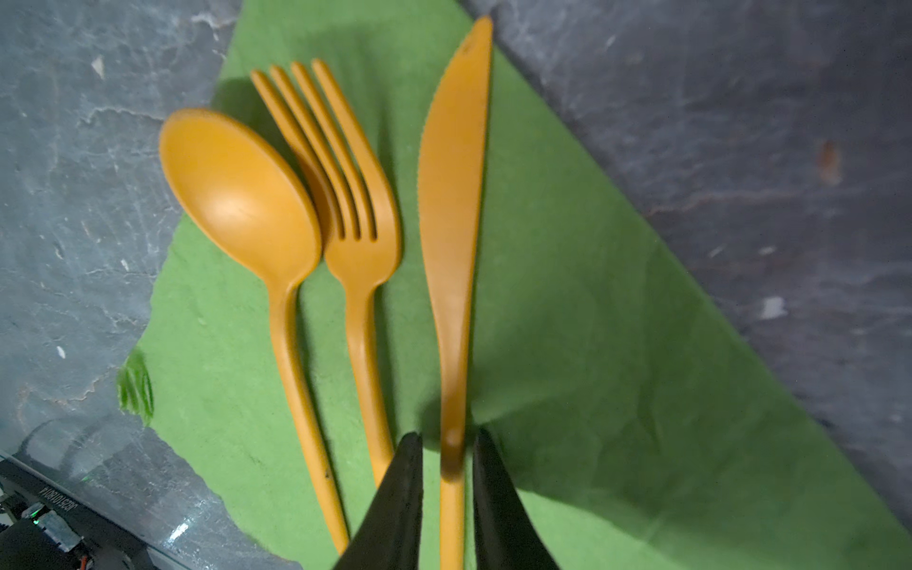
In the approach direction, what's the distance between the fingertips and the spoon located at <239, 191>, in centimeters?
1.5
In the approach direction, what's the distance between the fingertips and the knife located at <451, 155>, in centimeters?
0.8
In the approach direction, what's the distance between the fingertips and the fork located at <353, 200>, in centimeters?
1.6
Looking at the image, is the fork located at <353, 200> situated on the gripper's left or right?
left
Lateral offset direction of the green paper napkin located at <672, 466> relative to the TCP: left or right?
right
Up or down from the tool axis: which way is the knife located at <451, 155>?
up
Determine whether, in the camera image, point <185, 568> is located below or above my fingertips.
below
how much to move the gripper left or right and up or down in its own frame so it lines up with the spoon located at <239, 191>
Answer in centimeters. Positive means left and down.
(4.9, -6.9)
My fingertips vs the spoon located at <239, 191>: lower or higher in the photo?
lower
